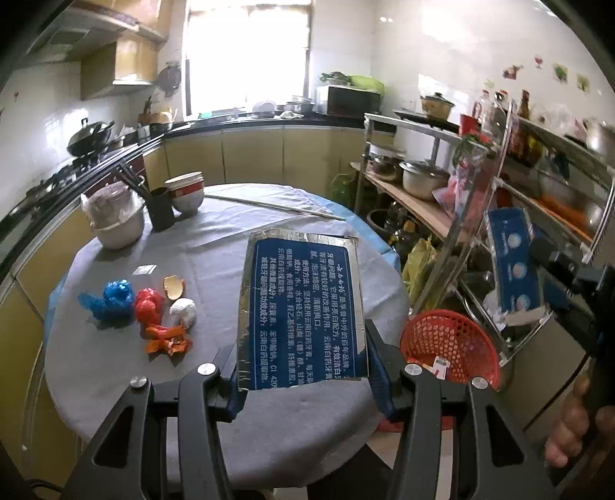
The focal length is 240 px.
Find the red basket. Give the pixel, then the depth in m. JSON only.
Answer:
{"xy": [454, 346], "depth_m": 0.459}

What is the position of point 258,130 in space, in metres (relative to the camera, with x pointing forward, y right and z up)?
(1.390, -0.328, 0.902)

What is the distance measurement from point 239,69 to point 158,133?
0.912m

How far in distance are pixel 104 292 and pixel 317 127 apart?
1.588m

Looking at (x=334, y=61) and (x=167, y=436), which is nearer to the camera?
(x=167, y=436)

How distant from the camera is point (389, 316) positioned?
36.9 cm

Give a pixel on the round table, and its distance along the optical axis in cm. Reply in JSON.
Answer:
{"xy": [215, 254], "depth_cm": 48.8}

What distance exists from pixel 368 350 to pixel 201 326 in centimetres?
32.3

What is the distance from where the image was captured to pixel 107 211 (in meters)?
0.420

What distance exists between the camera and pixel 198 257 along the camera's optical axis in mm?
475

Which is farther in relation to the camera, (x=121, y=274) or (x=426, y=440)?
(x=121, y=274)

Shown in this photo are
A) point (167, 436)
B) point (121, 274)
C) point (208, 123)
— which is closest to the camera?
point (167, 436)

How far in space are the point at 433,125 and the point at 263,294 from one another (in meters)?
1.017

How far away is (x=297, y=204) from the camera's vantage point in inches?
26.95

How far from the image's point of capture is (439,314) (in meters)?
0.450

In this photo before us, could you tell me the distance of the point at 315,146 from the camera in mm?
1528

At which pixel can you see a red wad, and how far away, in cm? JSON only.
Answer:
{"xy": [148, 305], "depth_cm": 30.7}

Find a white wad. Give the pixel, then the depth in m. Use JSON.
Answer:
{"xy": [185, 309], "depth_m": 0.322}

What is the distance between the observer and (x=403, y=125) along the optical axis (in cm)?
70.4

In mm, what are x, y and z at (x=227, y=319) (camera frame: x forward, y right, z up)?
(359, -127, -89)

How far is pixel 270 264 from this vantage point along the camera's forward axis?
97 millimetres

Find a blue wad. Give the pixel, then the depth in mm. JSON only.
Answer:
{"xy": [110, 300], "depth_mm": 296}
